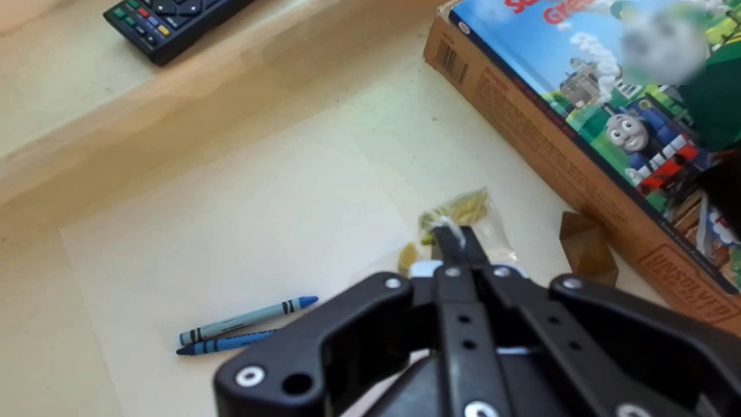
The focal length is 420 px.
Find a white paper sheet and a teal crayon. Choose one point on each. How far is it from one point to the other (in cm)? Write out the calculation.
White paper sheet: at (256, 233), depth ≈ 30.7 cm
Teal crayon: at (206, 332), depth ≈ 27.5 cm
Offset in the image plane ≈ 6.6 cm
Depth offset = 30.7 - 27.5 = 3.2 cm
Straight-line distance = √(offset in the image plane² + depth offset²) = √(6.6² + 3.2²) = 7.3 cm
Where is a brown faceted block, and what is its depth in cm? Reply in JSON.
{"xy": [582, 239], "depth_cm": 29.7}
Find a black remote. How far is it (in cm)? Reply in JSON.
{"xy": [163, 25], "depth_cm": 25.5}
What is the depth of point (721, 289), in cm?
25.3
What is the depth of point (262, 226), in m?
0.309
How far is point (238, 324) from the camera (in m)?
0.278
